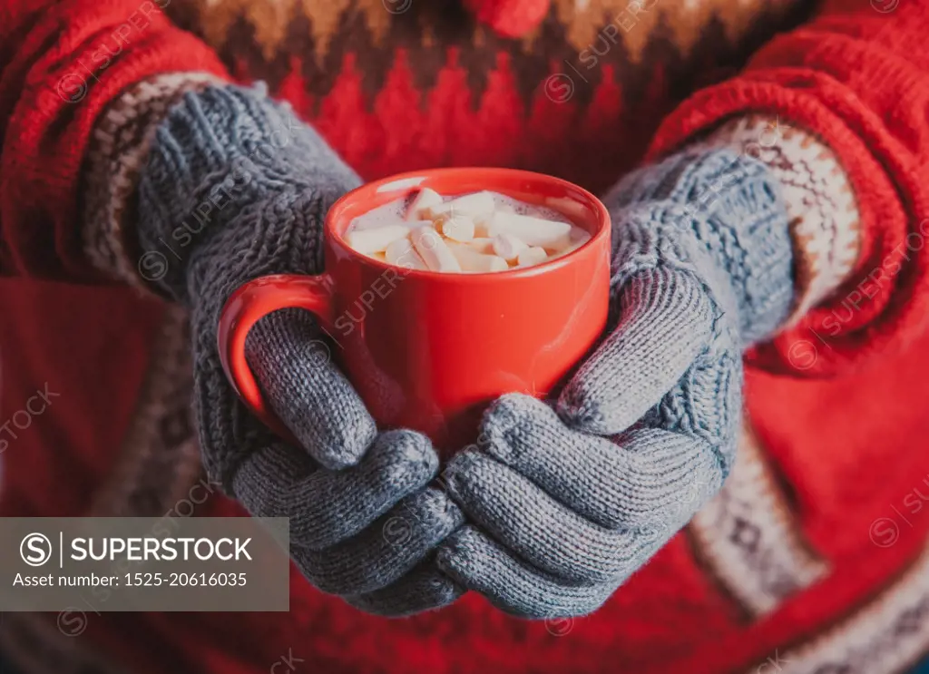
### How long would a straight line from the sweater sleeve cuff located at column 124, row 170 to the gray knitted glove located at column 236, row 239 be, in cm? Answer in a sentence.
It comes to 6.7 cm.

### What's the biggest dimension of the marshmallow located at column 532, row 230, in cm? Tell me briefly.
2.4 cm, roughly.

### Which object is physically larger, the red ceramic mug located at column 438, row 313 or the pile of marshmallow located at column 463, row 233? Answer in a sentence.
The bigger one is the red ceramic mug.

